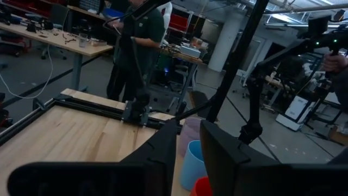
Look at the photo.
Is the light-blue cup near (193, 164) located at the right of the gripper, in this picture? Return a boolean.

True

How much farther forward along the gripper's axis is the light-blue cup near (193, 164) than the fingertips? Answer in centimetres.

~21.5 cm.

